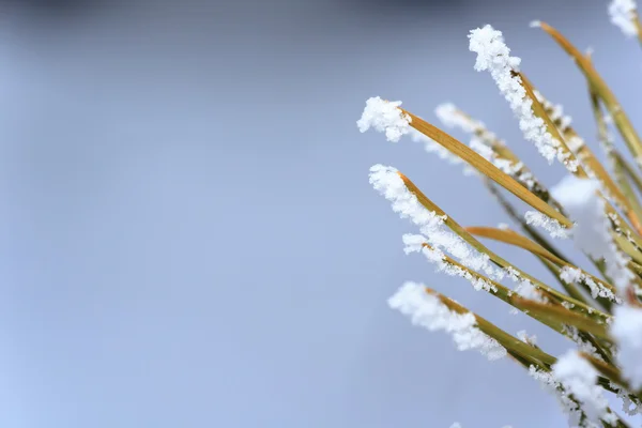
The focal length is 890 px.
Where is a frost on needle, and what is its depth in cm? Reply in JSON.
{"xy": [443, 320], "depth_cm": 9.8}
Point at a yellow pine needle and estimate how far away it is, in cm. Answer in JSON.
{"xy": [492, 254], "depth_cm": 11.7}
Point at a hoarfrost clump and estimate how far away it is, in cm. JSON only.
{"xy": [515, 91], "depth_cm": 11.7}
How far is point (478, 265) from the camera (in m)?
0.115
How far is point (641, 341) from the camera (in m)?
0.085
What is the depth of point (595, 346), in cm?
11.3
